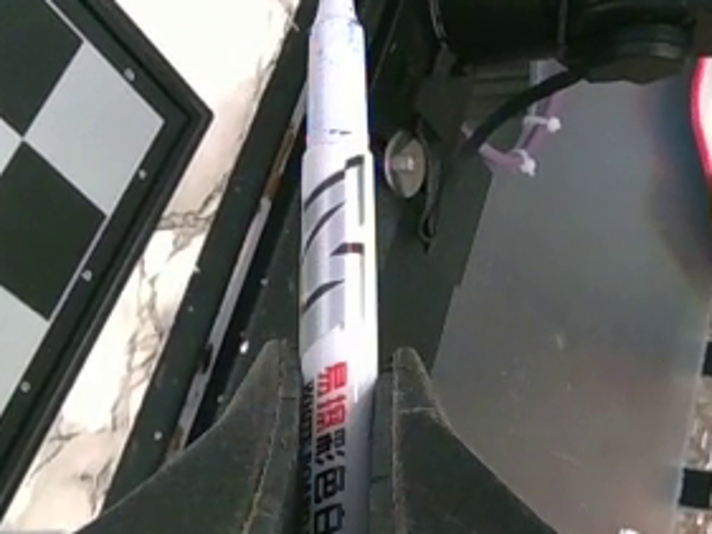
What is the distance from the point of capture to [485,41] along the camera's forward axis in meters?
0.436

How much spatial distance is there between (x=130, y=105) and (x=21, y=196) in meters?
0.047

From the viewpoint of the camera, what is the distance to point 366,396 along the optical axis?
0.377ft

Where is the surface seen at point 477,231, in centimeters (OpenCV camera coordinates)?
(6.2, -1.8, 49.9)

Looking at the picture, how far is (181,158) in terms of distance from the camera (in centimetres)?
30.9

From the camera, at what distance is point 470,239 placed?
494 mm

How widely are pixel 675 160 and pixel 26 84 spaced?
0.581m

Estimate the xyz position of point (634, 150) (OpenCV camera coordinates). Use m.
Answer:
(0.191, -0.080, 0.672)

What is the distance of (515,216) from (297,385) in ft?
1.400

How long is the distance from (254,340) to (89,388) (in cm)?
7.6

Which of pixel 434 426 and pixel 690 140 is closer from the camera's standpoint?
pixel 434 426

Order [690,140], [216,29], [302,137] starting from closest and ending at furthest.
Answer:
[216,29]
[302,137]
[690,140]

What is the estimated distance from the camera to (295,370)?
0.123 meters

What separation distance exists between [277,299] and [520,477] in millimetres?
229

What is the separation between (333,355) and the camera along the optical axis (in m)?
0.123

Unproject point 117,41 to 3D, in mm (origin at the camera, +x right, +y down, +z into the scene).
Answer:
(-69, -65, 288)

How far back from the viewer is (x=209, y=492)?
0.087 m

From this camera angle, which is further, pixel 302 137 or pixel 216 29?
pixel 302 137

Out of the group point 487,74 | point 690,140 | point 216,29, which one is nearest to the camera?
point 216,29

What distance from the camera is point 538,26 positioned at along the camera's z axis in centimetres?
41.8

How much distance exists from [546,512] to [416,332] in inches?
7.20

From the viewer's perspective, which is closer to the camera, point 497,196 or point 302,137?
point 302,137

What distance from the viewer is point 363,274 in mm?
131
